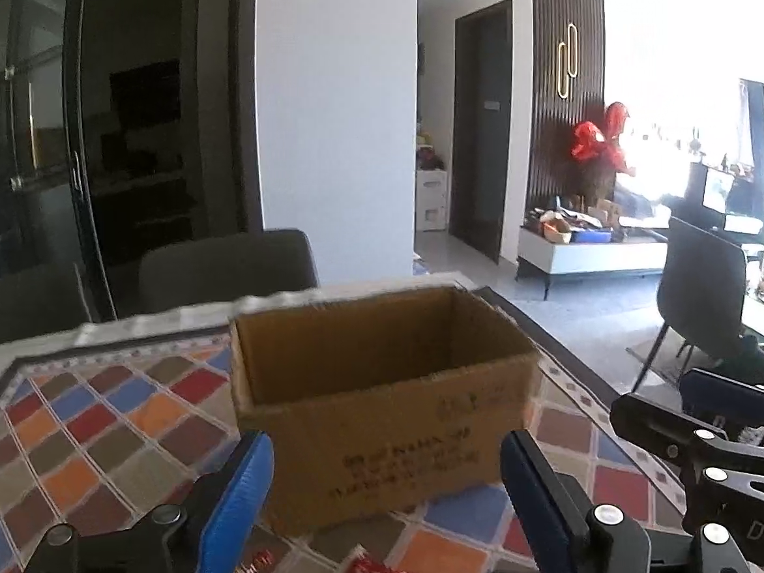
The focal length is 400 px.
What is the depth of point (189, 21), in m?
1.11
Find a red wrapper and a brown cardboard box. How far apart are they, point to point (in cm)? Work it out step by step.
Red wrapper: pixel (360, 569), depth: about 27.5 cm
Brown cardboard box: pixel (385, 401), depth: about 26.4 cm
Gap in the image plane: about 14.1 cm
Depth gap = 27.5 - 26.4 = 1.1 cm
Distance = sqrt(gap in the image plane^2 + depth gap^2) = sqrt(14.1^2 + 1.1^2) = 14.1 cm
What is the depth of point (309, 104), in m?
1.25
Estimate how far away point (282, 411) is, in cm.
24.2
